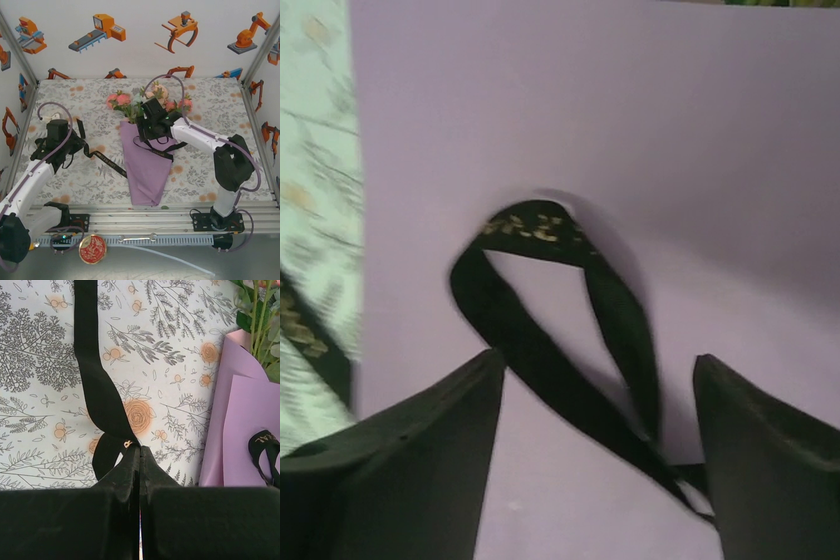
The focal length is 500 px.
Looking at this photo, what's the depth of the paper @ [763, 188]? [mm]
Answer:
160
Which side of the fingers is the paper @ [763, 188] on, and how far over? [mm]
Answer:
right by 54
